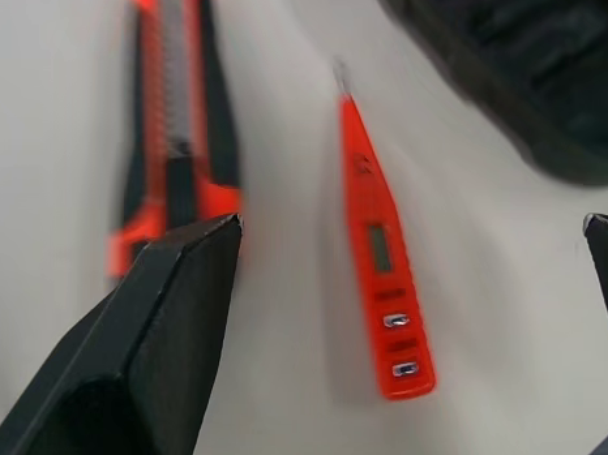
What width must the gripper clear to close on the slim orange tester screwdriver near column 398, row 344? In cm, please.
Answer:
1.6 cm
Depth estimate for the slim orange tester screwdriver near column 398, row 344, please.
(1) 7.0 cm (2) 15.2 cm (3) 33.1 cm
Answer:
(2)
